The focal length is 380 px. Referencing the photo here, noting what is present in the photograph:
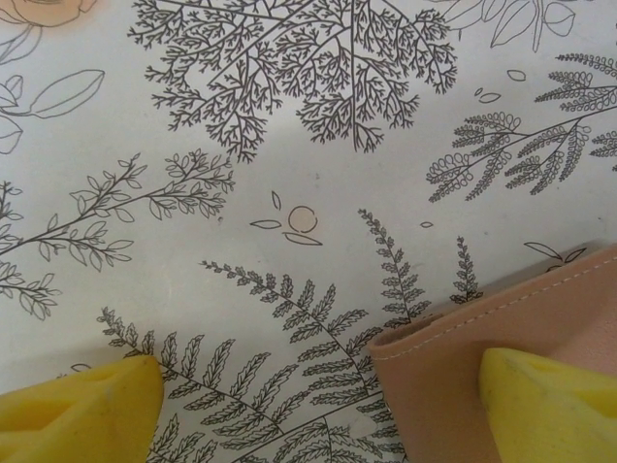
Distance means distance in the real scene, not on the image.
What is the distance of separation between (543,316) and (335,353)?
0.054 meters

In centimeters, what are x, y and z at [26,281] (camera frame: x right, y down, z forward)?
(-7.2, 1.3, 9.6)

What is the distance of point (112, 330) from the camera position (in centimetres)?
9.7

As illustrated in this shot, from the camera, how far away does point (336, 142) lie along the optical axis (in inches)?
3.97

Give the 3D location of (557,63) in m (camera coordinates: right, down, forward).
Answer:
(0.070, -0.047, 0.105)

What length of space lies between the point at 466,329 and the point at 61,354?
10.2cm

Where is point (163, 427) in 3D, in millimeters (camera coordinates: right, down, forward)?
(-38, 51, 98)

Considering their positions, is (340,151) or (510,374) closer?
(510,374)

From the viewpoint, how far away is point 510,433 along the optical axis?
0.263 feet

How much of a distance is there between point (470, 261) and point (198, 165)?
0.254ft

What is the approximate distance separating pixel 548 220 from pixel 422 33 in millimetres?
63

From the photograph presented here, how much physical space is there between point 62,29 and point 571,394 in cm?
14.0

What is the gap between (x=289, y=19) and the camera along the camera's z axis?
0.100 metres

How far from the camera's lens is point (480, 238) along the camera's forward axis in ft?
0.339

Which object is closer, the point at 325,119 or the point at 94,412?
the point at 94,412

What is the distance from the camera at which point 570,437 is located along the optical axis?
61mm

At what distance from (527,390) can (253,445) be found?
2.68 inches

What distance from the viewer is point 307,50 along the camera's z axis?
100mm

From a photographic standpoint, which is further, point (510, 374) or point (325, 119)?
point (325, 119)

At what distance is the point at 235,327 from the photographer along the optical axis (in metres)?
0.099

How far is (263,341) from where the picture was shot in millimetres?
99
